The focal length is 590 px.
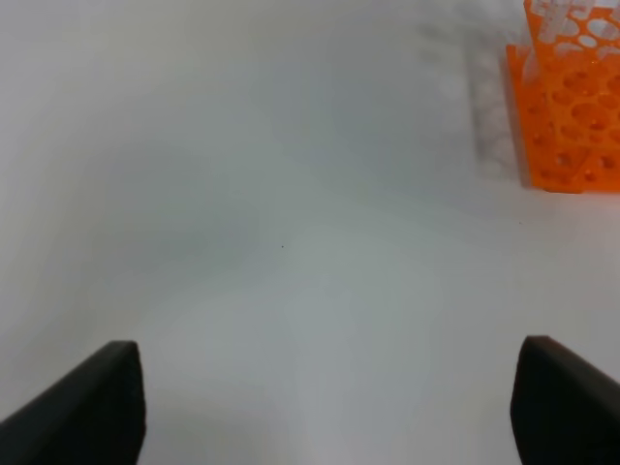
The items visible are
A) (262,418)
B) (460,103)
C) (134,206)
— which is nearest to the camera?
(262,418)

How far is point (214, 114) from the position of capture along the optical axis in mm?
500

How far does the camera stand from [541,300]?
42.5cm

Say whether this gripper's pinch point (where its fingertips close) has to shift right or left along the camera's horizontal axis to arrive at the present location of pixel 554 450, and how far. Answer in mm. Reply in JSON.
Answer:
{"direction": "right", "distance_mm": 40}

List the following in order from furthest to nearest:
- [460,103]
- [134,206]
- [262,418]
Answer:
[460,103] > [134,206] > [262,418]

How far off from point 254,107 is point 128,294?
0.20m

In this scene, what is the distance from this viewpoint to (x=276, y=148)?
48.5 cm

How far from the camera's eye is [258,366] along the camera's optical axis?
1.243ft

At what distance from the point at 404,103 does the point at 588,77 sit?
149 millimetres

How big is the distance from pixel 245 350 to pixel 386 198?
16.7 centimetres

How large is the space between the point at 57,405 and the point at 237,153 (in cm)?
39.6

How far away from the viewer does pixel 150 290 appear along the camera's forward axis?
0.40 m

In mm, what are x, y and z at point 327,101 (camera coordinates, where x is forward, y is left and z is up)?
(521, -11, 118)

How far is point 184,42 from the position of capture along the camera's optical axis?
1.803ft

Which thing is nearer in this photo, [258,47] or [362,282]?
[362,282]

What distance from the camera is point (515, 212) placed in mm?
468

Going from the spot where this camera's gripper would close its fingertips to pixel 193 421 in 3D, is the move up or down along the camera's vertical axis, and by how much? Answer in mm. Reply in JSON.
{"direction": "down", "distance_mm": 83}

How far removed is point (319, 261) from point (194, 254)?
0.09 meters

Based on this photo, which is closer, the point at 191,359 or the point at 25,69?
the point at 191,359

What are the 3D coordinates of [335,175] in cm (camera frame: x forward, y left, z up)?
(47.4, -1.6, 4.7)

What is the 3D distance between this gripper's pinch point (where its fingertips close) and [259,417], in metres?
0.25

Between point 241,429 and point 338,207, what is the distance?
0.18 metres

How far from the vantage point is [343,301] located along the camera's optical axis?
41.1cm

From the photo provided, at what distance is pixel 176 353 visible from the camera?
1.247ft

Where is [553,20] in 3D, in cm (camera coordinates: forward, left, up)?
(49.2, -19.7, 17.7)

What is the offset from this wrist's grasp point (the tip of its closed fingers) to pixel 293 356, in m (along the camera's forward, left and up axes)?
(0.262, 0.018, -0.049)

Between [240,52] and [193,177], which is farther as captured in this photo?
[240,52]
